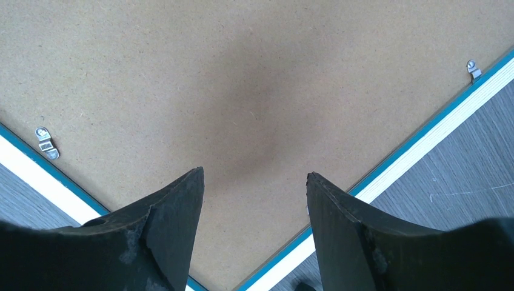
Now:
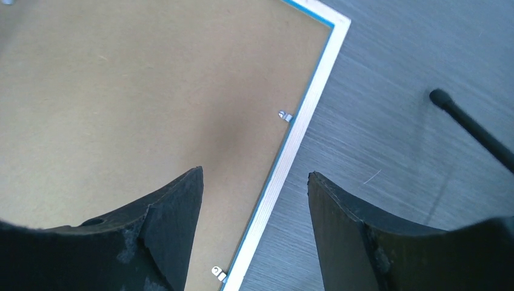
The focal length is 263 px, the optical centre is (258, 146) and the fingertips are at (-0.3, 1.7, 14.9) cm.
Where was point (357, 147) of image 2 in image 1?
[510, 147]
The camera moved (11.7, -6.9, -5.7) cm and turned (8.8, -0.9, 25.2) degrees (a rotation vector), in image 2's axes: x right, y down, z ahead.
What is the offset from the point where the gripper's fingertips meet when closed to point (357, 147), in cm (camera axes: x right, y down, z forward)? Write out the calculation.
Match in image 1: (510, 147)
Lens distortion: small
With the camera's turn undone = (510, 147) rotated by (-8.8, 0.9, -25.2) degrees = (498, 78)
Disparity in x = 498 - 357 = 141 px
Pixels from centre = 498 - 258 = 240 px
Depth = (focal length * move right - pixels from centre * move ahead) / disparity = (263 * 11.7 - 240 * (-5.7)) / 141 = (3077.1 - (-1368)) / 141 = 4445.1 / 141 = 31.5 cm
Right of the camera = (x - centre x) * depth / focal length = (357 - 258) * 31.5 / 263 = 11.9 cm
Down from the camera = (y - centre y) * depth / focal length = (147 - 146) * 31.5 / 263 = 0.1 cm
Offset = (right, down, depth) - fingertips = (11.9, 0.1, 31.5) - (-0.3, 1.7, 14.9) = (12.2, -1.6, 16.6) cm
Between the fingers? no
